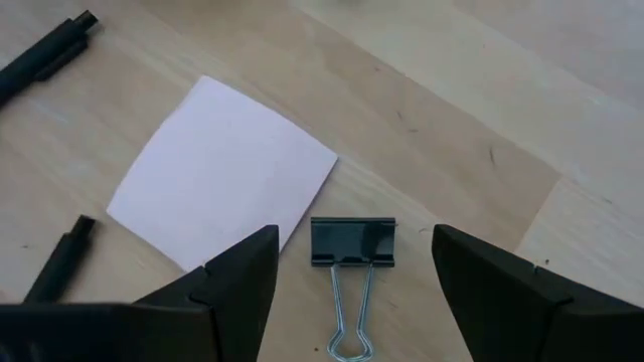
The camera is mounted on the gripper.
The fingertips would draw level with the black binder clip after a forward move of 0.6 in.
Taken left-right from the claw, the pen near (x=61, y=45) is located 5.5 in to the left.
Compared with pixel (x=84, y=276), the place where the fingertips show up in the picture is higher.
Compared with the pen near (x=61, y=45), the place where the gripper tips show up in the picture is lower.
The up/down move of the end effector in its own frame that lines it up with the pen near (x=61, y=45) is 2.5 in up.
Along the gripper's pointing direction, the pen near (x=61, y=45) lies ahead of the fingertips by 3.0 in.
